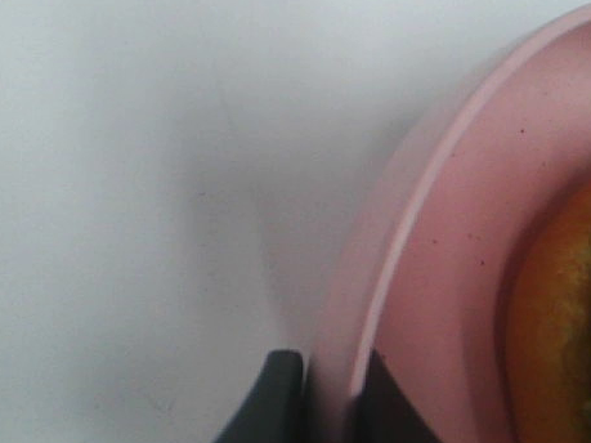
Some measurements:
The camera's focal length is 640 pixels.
Operator: Next: depth of the spot at pixel x=337, y=81 minus depth of the spot at pixel x=30, y=18. Report lengths in cm. Number only.
Robot: 3.2
Operator: I need to know: is the spot at pixel x=90, y=201 nearer the camera than the pink plate at x=448, y=202 is? (yes/no)
Robot: no
Operator: Guess how far the spot at pixel x=347, y=30 is from the lens. Report lengths in cm. Number only.
Robot: 21.6
Operator: Tell me if the spot at pixel x=469, y=53 is nearer to the camera than 41 cm. (yes/no)
Robot: yes
Operator: Is the spot at pixel x=169, y=173 less than 8 cm from the camera? (yes/no)
Robot: no
Operator: Tell me the distance from the viewpoint to the spot at pixel x=237, y=23. Report lengths in cm. Number only.
Robot: 20.2
